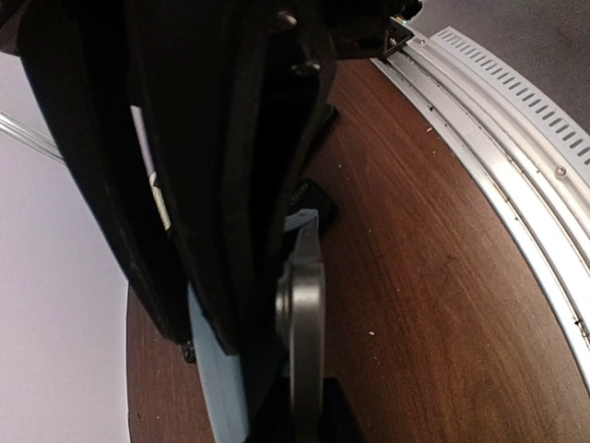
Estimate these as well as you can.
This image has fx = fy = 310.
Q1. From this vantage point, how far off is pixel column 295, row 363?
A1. 2.4 inches.

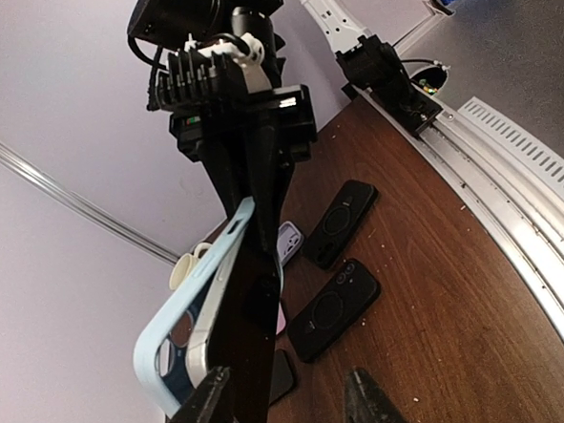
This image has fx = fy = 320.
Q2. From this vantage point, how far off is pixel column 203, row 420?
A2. 2.5 inches.

